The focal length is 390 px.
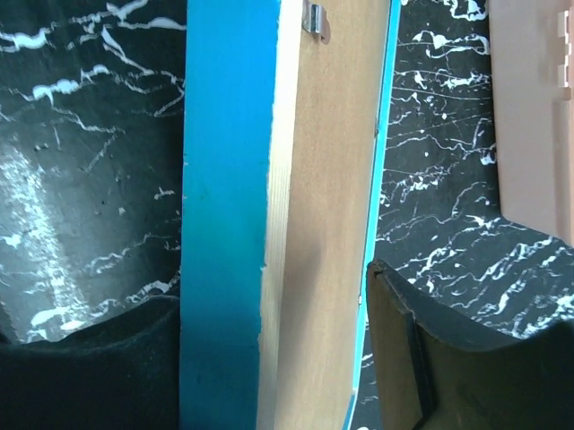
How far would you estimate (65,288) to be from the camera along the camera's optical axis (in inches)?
12.50

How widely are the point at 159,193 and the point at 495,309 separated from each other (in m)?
0.474

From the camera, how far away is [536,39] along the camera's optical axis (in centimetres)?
36.9

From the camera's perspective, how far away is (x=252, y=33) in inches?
3.34

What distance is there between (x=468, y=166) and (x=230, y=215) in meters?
0.443

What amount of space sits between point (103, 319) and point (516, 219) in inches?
18.52

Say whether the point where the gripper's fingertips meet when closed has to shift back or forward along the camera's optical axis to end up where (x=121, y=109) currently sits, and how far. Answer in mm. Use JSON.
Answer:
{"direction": "forward", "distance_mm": 160}

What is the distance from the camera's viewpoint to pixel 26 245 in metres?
0.302

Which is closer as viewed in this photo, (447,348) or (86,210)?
(447,348)

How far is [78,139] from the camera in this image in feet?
0.992

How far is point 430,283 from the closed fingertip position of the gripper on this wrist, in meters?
0.370

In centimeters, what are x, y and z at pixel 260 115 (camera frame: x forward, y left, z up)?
(8.6, 0.6, 2.2)

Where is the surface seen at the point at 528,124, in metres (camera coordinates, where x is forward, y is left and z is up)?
(0.405, -0.266, 0.100)

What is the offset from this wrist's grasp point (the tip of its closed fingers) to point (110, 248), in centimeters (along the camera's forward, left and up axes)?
(17.5, 14.6, -0.8)

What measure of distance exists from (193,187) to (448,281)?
46.2 cm

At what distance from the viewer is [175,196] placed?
336mm

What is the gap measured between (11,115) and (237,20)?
0.886 ft

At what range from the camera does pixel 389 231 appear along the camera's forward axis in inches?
16.92

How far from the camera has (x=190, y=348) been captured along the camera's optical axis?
0.298ft

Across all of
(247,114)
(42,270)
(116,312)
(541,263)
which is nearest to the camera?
(247,114)

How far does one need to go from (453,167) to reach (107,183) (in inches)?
14.40

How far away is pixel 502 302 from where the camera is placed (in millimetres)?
532

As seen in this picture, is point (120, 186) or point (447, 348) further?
point (120, 186)

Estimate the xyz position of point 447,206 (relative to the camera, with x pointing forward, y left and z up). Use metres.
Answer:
(0.456, -0.194, 0.010)

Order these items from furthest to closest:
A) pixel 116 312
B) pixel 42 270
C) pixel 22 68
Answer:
1. pixel 116 312
2. pixel 42 270
3. pixel 22 68

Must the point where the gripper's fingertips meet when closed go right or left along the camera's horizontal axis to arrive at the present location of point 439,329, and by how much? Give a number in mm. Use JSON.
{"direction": "right", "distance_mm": 25}

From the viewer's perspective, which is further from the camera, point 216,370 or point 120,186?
point 120,186
